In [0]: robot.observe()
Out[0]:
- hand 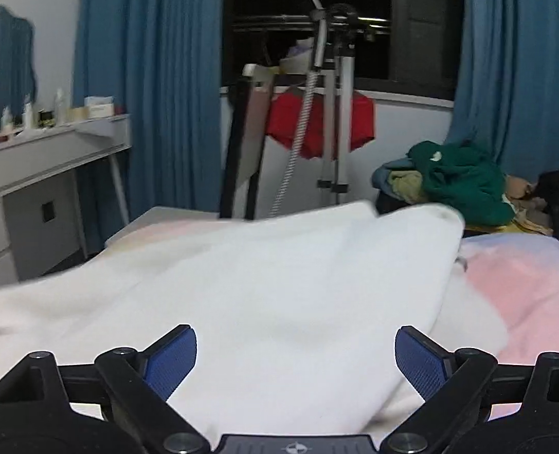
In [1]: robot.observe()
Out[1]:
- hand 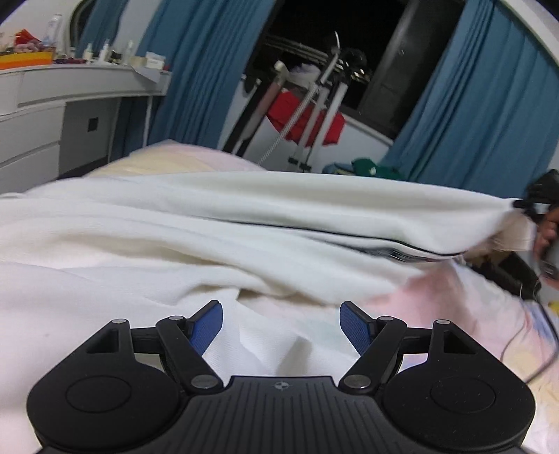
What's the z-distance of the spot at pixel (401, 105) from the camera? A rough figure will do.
around 1.5 meters

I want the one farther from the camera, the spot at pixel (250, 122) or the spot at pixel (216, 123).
the spot at pixel (216, 123)

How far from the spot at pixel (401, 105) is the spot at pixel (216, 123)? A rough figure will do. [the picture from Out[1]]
around 1.3 meters

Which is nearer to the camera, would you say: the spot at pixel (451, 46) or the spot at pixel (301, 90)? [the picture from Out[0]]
the spot at pixel (301, 90)

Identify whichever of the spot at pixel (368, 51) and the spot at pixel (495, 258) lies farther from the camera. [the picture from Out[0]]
the spot at pixel (368, 51)

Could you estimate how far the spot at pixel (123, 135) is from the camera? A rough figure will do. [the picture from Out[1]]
around 1.6 meters

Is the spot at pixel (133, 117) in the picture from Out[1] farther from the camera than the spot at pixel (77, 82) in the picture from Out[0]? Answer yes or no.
no

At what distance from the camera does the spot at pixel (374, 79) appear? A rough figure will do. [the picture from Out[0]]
around 1.6 meters

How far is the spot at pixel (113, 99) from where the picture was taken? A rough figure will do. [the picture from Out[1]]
around 1.4 meters

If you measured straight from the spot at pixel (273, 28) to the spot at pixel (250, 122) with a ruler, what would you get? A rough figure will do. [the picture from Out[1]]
around 1.2 meters

